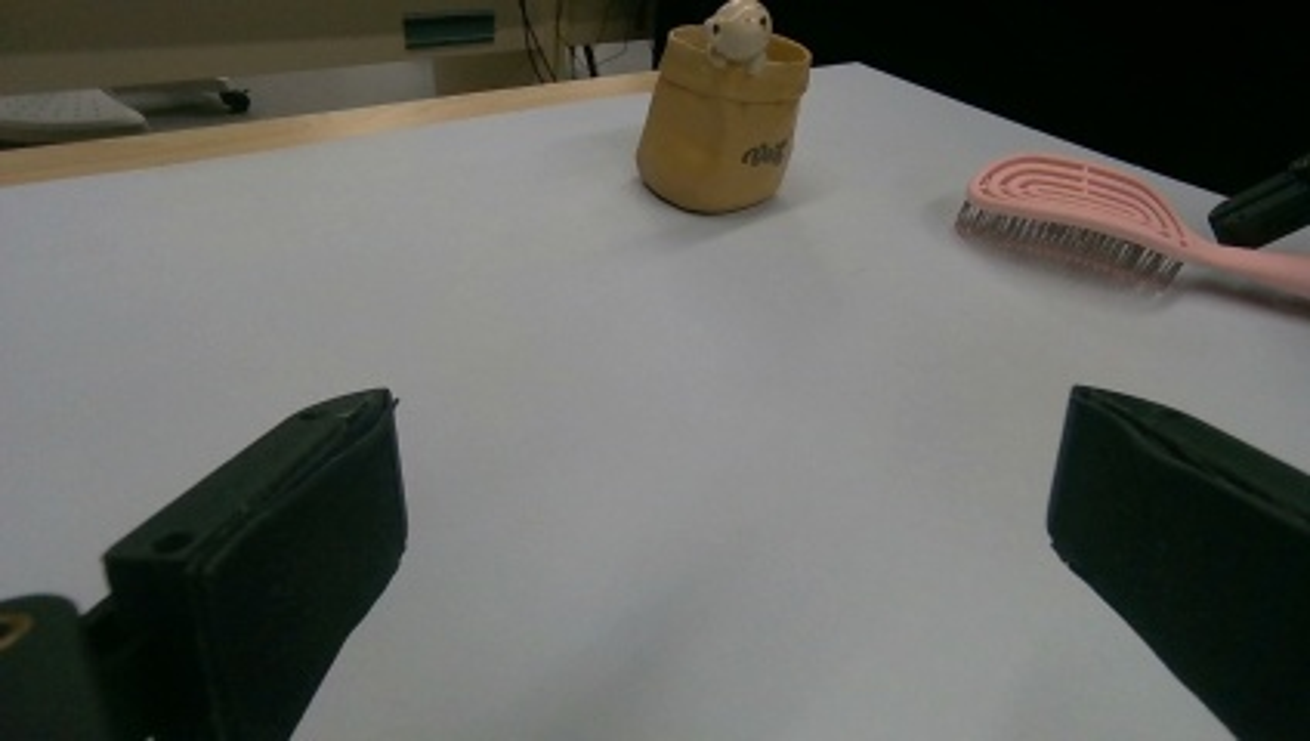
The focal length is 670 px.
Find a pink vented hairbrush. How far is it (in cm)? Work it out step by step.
Pixel: (1052, 205)
Opposite edges: (1126, 279), (1152, 190)
Span in pixels = sqrt((1152 - 1126)^2 + (279 - 190)^2) = 93 px
Real span: about 5.2 cm
Distance from the camera = focal length * real span / span in pixels = 670 * 5.2 / 93 = 37.5 cm
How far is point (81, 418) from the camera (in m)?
0.197
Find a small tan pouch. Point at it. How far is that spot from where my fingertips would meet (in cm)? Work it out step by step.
Where the fingertips would meet: pixel (712, 415), depth: about 11.4 cm
Small tan pouch: pixel (721, 115), depth: about 32.3 cm
Forward = object depth - fingertip depth = 32.3 - 11.4 = 20.9 cm
Right of the fingertips: about 2.2 cm
Down from the fingertips: about -13.0 cm
Total distance = sqrt(forward^2 + right^2 + down^2) = sqrt(20.9^2 + 2.2^2 + (-13.0)^2) = 24.7 cm
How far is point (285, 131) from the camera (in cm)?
37.8
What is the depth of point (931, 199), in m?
0.418
